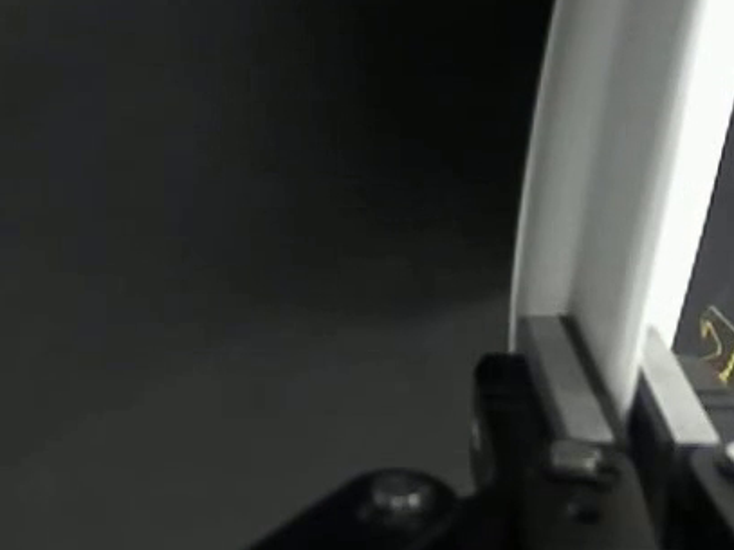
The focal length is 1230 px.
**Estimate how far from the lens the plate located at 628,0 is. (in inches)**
6.5 inches.

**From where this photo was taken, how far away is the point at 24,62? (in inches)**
8.1 inches.

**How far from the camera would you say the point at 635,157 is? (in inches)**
6.4 inches.

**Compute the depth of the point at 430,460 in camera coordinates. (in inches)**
13.2 inches.

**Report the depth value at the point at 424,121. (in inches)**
10.9 inches.

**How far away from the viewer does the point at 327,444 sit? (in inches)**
11.9 inches.

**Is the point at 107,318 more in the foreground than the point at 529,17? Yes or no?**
Yes.

